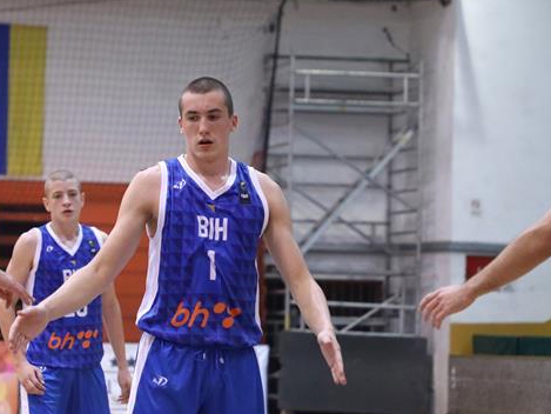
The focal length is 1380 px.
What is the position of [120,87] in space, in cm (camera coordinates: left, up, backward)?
(258, 198, -2289)

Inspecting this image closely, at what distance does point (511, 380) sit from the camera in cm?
2122

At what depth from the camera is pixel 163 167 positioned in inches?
217

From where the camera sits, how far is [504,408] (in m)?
21.3

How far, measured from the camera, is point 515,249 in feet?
16.9

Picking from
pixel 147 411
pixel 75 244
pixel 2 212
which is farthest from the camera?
pixel 2 212

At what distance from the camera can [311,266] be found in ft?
77.1

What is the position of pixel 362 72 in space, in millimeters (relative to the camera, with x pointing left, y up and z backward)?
(-1424, 2207, -22766)

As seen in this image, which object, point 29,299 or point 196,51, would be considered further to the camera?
point 196,51

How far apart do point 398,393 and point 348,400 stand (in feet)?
2.81

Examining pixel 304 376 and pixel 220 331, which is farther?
pixel 304 376

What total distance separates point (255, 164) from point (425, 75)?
10.9 feet

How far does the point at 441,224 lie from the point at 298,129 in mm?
2919

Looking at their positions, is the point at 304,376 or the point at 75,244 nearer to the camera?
the point at 75,244

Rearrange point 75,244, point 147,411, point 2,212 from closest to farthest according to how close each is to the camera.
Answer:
point 147,411 < point 75,244 < point 2,212

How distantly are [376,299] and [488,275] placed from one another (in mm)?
19086

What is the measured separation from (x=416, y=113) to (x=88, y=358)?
1640cm

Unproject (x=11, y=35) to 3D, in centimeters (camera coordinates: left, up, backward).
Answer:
(436, 282, -2263)

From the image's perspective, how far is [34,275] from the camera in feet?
27.2

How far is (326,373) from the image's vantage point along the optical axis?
22367 mm

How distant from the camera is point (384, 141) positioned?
2430 cm

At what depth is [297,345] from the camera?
22.4 metres

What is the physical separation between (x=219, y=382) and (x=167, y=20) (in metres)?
18.5
